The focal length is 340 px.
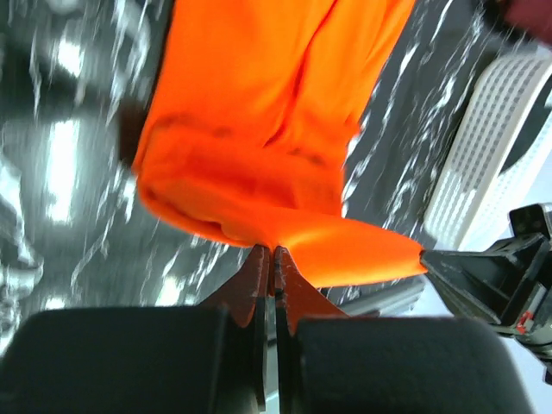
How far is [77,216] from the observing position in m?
0.222

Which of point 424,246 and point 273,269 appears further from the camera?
point 424,246

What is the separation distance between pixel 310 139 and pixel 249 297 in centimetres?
24.9

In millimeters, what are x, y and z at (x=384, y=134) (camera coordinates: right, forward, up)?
(129, 404, 92)

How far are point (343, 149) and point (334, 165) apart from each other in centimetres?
2.1

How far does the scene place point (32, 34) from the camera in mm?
167

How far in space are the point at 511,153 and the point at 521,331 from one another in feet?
1.333

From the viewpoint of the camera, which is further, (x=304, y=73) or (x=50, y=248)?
(x=304, y=73)

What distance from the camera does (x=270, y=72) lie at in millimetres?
261

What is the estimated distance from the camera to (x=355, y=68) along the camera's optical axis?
1.026 ft

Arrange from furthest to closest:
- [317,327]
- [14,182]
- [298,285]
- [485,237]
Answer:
[485,237] → [14,182] → [298,285] → [317,327]

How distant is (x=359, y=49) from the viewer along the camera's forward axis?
304mm

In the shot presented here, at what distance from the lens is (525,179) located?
631 mm

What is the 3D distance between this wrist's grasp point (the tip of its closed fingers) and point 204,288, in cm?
20.5

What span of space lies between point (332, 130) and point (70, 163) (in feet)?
0.744

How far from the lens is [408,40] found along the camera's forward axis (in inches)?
13.88

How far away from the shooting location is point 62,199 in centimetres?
21.2

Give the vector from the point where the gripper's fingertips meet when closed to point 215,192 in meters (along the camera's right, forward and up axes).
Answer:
(-0.040, 0.078, 0.031)

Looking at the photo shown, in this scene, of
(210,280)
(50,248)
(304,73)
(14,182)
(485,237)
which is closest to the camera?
(14,182)

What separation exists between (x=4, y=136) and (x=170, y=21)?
114 millimetres

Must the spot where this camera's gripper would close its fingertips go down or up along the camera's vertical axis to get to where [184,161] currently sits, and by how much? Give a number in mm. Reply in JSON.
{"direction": "up", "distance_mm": 54}

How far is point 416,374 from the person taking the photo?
30 mm

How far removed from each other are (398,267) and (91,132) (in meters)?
0.240

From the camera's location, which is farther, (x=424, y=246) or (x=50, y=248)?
(x=424, y=246)

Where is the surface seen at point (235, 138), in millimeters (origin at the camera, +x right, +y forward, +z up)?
(-33, 264, 56)

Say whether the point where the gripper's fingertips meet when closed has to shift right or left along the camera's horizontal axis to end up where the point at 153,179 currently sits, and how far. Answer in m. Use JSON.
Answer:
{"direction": "left", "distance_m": 0.083}

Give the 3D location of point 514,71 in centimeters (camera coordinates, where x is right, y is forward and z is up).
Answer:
(32.0, 44.8, 18.8)
